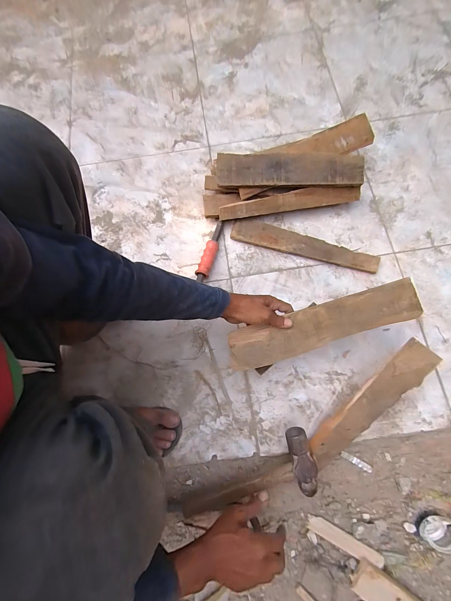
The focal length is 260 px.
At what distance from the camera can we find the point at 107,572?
0.164 meters

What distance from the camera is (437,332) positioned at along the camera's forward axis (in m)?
0.576

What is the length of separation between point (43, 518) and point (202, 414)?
41.5 centimetres

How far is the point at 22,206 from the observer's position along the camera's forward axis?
0.240 meters

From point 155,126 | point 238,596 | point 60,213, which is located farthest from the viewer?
point 155,126

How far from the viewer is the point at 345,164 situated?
57.8 centimetres

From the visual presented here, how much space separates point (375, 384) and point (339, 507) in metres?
0.277

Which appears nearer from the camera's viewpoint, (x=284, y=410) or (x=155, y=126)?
(x=284, y=410)

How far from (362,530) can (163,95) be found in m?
1.188

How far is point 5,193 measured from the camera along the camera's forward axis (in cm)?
23.0

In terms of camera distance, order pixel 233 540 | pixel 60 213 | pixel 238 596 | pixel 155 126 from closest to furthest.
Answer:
pixel 60 213 < pixel 233 540 < pixel 238 596 < pixel 155 126

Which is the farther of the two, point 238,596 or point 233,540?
point 238,596

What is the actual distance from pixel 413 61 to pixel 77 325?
3.948ft

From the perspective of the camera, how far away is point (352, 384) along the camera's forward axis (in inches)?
21.91

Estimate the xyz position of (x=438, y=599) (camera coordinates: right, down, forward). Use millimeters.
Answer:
(413, 579, 526)

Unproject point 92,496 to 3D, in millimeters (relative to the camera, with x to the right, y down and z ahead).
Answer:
(-84, 124, 168)

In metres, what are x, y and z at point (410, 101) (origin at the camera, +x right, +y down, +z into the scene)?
(0.538, -0.583, 0.738)

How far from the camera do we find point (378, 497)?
542mm

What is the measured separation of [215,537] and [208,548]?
15 millimetres

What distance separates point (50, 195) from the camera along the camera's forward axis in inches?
9.79

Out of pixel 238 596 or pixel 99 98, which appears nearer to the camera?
pixel 238 596

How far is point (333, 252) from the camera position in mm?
609

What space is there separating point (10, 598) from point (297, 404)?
19.22 inches
